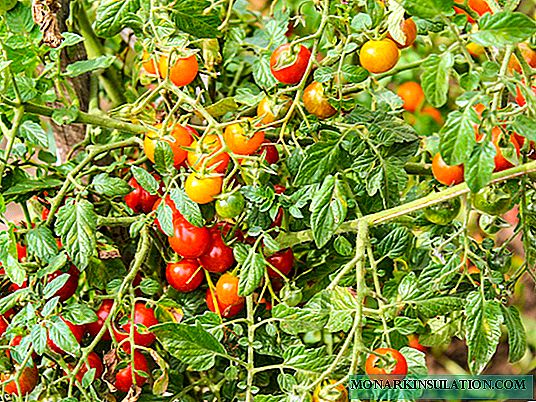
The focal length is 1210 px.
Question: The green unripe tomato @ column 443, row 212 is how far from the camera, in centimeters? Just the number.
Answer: 74.9

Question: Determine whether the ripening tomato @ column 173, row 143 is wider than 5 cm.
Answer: no

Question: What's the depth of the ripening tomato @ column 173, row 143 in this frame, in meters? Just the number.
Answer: 0.762

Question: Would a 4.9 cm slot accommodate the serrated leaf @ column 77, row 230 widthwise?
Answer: yes

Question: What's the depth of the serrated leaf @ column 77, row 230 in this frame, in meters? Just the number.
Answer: 0.759

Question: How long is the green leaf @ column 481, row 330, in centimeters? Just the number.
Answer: 4.7

